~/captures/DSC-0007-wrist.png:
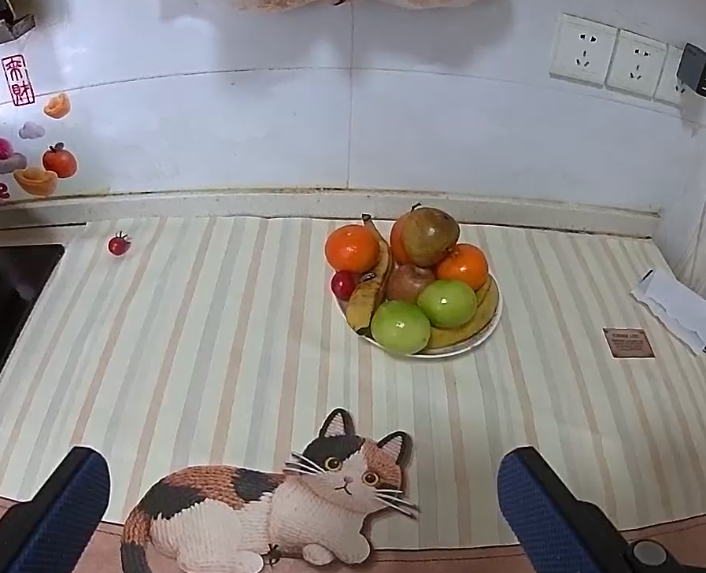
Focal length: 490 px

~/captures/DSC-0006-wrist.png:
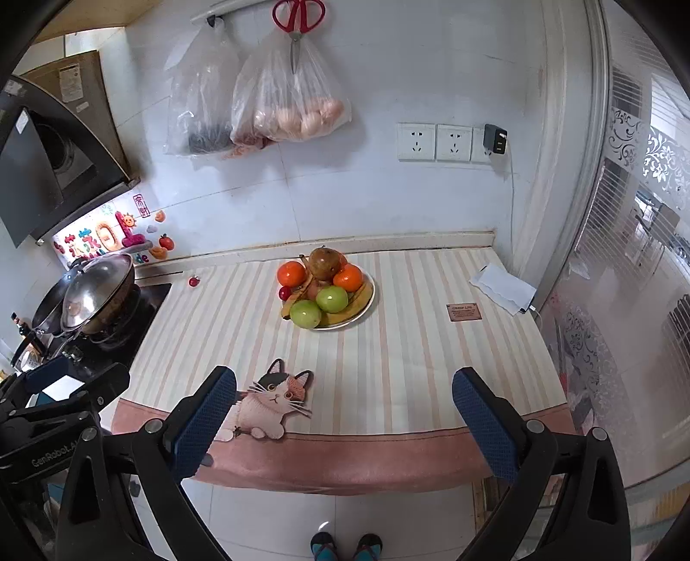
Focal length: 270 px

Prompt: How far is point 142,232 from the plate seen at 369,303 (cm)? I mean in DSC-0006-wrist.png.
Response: 76.0 cm

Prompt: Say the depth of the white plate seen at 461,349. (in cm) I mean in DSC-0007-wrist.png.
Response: 52.5 cm

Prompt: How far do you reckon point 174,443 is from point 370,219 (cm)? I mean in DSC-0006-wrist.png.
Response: 67.2 cm

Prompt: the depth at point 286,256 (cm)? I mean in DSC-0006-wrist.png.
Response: 75.2 cm

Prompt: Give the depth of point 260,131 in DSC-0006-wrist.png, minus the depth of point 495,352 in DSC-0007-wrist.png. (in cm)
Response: -13.6 cm

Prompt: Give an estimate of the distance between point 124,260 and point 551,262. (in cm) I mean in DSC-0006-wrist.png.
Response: 121.0 cm

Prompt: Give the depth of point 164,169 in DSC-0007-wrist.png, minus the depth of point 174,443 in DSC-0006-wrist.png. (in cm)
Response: 61.0 cm

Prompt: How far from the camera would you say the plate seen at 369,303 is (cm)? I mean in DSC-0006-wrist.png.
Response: 55.5 cm

